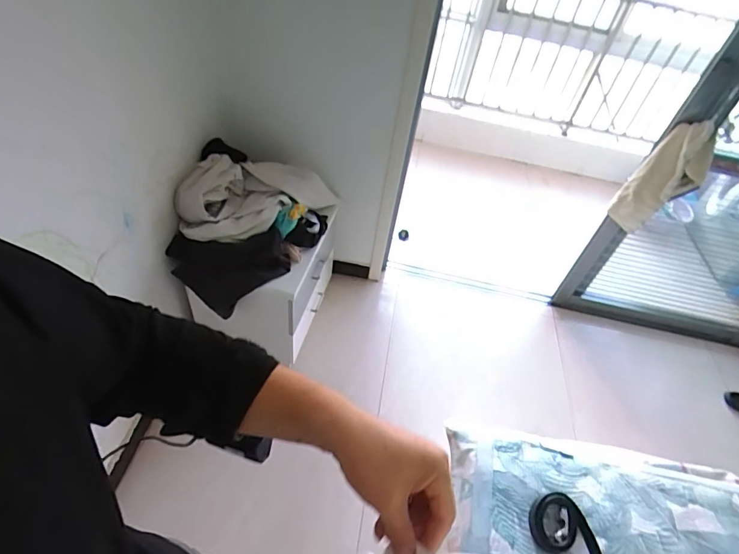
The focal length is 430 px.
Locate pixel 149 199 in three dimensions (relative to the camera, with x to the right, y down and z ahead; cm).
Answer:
(-63.3, -22.2, 125.5)

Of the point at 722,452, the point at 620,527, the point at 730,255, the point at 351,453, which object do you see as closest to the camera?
the point at 351,453

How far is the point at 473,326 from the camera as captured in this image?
210.6cm

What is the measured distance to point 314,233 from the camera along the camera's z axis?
1.50 meters

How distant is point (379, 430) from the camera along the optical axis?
0.39 metres

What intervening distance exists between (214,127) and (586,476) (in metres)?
1.50

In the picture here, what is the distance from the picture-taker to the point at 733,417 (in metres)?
1.85

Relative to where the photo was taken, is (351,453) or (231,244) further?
(231,244)

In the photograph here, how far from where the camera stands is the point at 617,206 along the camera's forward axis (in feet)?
5.38

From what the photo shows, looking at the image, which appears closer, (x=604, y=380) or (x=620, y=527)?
(x=620, y=527)

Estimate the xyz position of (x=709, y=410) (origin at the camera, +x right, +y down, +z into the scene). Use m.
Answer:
(1.515, 0.598, 1.882)

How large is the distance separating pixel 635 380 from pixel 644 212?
886mm

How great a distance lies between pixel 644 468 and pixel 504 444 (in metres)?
0.40

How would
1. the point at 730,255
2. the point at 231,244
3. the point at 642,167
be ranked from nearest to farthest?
1. the point at 231,244
2. the point at 642,167
3. the point at 730,255

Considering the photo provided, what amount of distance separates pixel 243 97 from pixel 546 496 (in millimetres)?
1354

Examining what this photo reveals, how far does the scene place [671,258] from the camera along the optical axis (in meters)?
2.01

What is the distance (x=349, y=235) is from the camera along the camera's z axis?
2.02m

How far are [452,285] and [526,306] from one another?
1.272ft

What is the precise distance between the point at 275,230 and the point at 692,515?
142.0 centimetres

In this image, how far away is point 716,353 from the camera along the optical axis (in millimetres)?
1956

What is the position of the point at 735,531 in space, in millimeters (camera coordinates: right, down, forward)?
(925, 643, 1065)

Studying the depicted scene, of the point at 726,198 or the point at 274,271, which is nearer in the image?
the point at 274,271

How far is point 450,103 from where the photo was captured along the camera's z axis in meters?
2.64
